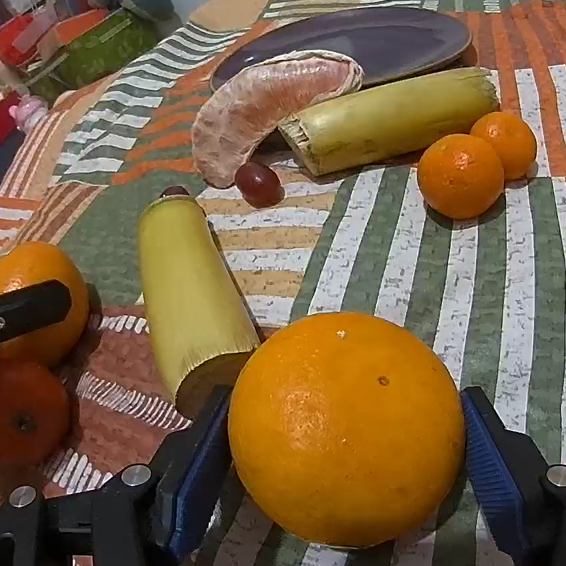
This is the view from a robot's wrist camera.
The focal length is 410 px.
**Question:** Could you tell me the width of the red grape? Tell me briefly.
**Answer:** 21 mm wide.

**Question:** How far are the peeled citrus segment @ (265, 106) and the dark purple plate @ (391, 39) from each other? Answer in a sentence.
**Answer:** That's roughly 148 mm.

**Question:** Which of the peeled citrus segment or the dark purple plate is the shorter distance from the camera? Tell me briefly.
**Answer:** The peeled citrus segment.

